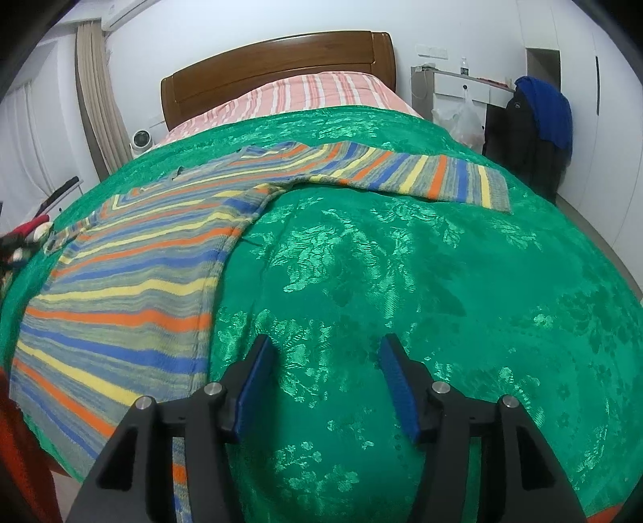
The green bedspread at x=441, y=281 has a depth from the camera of 13.8 cm.
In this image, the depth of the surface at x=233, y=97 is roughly 136.4 cm.
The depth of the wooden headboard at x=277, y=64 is 123.8 cm.
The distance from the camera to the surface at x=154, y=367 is 10.5 cm.
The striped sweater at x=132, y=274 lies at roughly 16.3 cm from the camera.
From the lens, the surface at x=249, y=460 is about 7.8 cm away.
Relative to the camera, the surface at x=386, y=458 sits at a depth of 7.5 cm.
